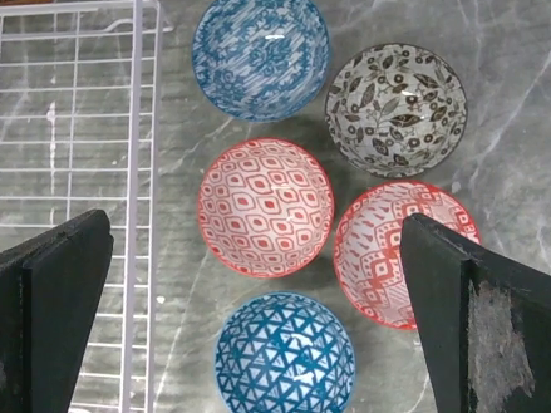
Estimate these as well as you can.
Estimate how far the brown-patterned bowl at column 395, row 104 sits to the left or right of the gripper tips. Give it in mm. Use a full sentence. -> Relative to the jaws, the side-to-side position of the brown-patterned bowl at column 395, row 104 is 117 mm to the right.
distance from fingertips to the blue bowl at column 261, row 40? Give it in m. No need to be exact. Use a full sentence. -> The Euclidean distance from the gripper fingertips to the blue bowl at column 261, row 40 is 0.34 m.
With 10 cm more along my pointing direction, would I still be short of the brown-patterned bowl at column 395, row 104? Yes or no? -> yes
